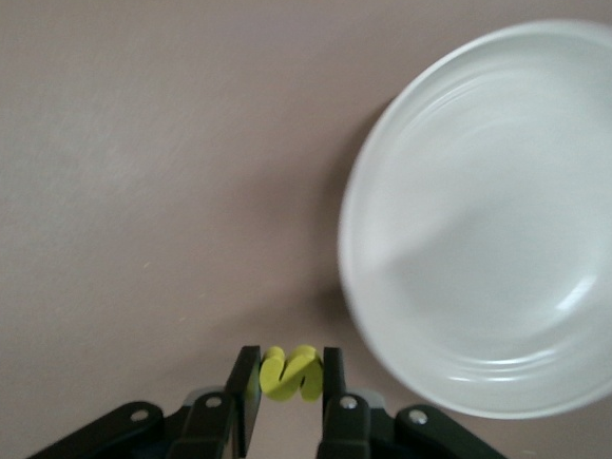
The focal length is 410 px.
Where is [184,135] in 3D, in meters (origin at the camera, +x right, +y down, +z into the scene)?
(-0.060, -0.046, 0.203)

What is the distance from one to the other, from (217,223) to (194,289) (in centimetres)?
3.7

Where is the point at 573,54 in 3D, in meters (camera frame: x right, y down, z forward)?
(0.129, -0.085, 0.190)

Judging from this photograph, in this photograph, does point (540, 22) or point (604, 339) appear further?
point (604, 339)

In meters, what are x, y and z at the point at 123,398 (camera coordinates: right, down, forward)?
(-0.098, 0.091, 0.222)

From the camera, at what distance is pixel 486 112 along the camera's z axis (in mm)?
203

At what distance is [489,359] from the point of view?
224mm

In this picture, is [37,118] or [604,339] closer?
[37,118]

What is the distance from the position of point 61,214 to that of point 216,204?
0.076 meters

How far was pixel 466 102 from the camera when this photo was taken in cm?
20.0

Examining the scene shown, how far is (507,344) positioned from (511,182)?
0.091 m

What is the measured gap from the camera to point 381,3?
0.198m

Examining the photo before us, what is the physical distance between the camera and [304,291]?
0.717ft

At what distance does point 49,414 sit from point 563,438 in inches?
11.70

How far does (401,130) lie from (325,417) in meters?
0.137

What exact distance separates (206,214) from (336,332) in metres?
0.094

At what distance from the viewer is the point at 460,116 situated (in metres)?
0.202

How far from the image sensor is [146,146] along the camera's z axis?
203 millimetres

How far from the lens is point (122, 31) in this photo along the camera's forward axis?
19.4 centimetres

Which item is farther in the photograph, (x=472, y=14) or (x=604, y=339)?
(x=604, y=339)

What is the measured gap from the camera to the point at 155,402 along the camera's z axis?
0.223 metres
